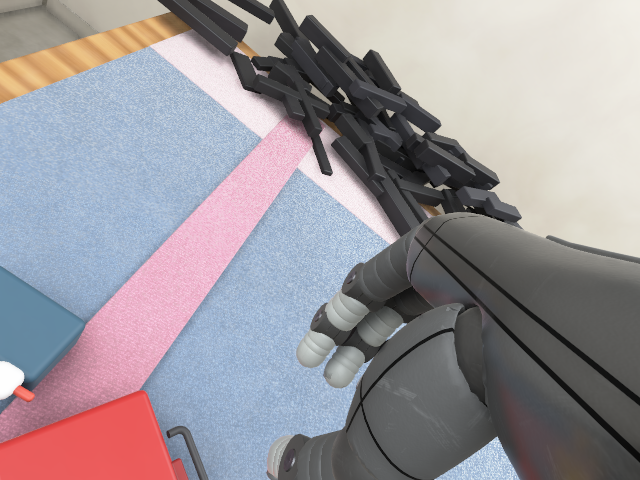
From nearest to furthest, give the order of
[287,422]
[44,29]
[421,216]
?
1. [287,422]
2. [421,216]
3. [44,29]

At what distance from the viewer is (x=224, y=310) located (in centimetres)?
65.1

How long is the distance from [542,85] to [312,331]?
1636mm

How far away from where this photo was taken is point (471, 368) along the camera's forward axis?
0.234 feet

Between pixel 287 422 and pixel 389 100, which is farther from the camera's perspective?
pixel 389 100

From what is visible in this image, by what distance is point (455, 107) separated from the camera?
159.6 cm

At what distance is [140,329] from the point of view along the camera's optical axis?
552mm

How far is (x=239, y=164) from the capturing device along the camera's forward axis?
2.814 ft

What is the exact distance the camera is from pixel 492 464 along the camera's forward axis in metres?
0.819

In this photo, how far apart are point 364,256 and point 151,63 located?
61.4 centimetres

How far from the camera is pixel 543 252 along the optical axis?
7.5 cm

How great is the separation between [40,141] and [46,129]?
0.029m

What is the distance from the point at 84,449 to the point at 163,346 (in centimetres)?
18.1

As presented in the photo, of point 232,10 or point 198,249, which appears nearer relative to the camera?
point 198,249

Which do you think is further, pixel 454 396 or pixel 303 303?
pixel 303 303

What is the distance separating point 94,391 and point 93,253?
0.190 meters

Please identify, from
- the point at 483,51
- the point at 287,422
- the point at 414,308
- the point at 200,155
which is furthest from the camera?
the point at 483,51

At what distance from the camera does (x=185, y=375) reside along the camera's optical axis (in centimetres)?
56.0

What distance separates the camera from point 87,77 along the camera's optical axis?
0.751m

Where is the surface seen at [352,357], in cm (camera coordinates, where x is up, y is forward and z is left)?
(-4.5, 16.0, -1.2)

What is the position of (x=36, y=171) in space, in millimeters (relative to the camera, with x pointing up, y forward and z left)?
(97, 594, 402)

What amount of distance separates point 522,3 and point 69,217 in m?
1.458

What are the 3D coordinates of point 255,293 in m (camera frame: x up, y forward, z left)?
(-0.090, 0.706, 0.109)
